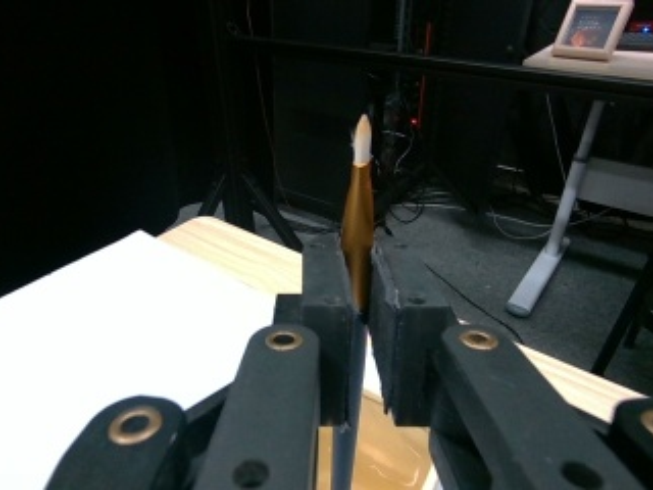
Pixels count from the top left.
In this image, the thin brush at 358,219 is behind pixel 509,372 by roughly 37 millimeters.
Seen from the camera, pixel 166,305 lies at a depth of 448 millimeters.
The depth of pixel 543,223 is 1814 millimeters.
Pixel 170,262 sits 512 millimeters from the camera.
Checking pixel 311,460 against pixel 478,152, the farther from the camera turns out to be pixel 478,152.
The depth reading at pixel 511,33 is 1405 millimeters.
